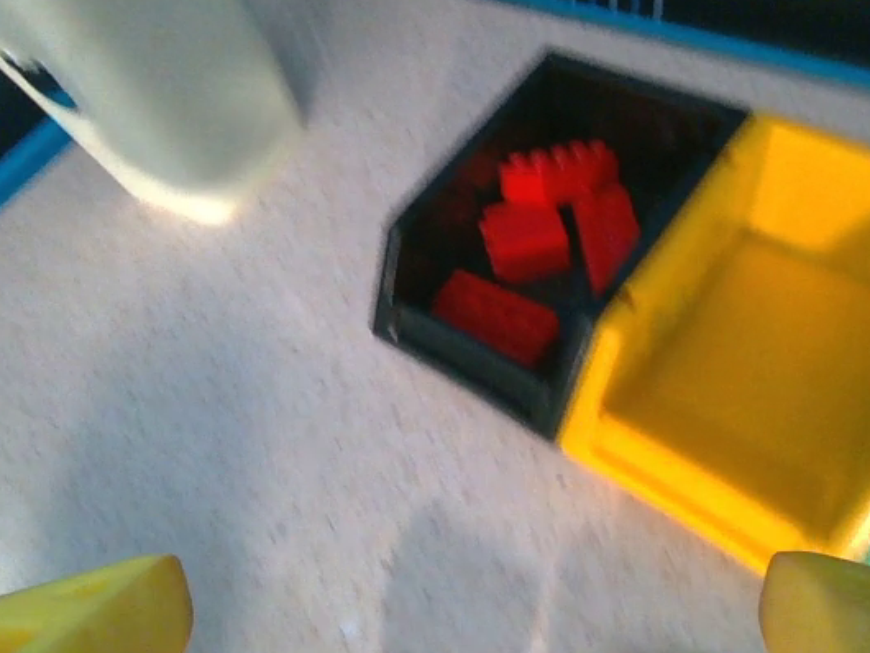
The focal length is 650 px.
How far must the jaws travel forward to reach the level of the yellow container at pixel (x=780, y=360)?
[A] 8.5 inches [B] 36.1 inches [C] 13.8 inches [D] 22.3 inches
[A] 8.5 inches
How far left/right must the TCP travel to sit in line with the yellow container at pixel (x=780, y=360)?
[A] 6.1 inches to the right [B] 6.1 inches to the left
[A] 6.1 inches to the right
What distance lies between the red lego at pixel (x=503, y=319) and the tips of the gripper?
[A] 6.4 inches [B] 24.3 inches [C] 10.0 inches [D] 15.6 inches
[C] 10.0 inches
